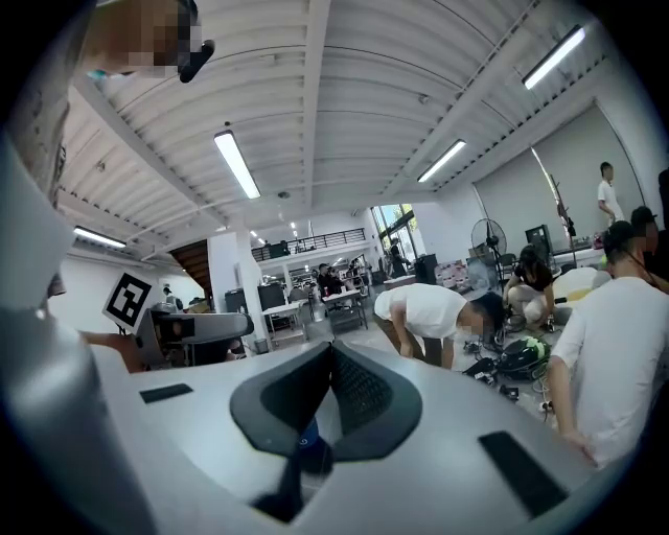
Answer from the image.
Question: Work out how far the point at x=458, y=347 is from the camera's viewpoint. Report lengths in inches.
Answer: About 55.2 inches

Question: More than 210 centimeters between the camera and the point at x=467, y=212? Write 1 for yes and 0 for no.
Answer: 1

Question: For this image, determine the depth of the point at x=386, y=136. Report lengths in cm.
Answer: About 191.2 centimeters

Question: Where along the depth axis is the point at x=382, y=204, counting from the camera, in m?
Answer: About 3.744 meters

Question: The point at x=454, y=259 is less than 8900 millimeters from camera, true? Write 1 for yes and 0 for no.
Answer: 1

